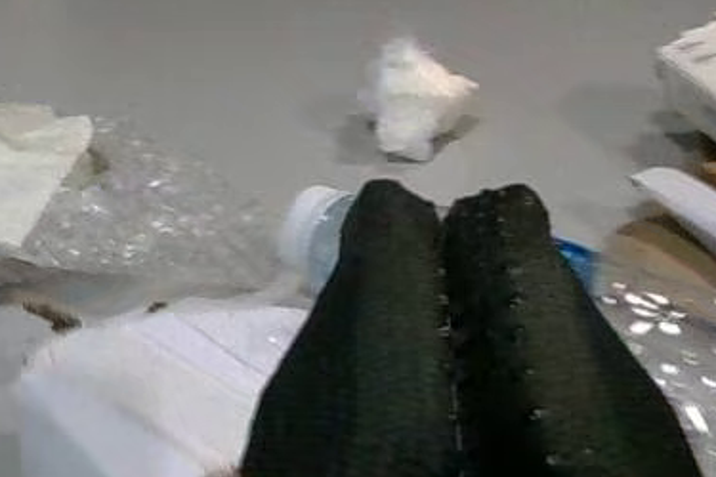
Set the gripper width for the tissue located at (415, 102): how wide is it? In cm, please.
It measures about 4.3 cm.
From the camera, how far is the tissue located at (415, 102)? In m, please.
I'd say 0.333 m.
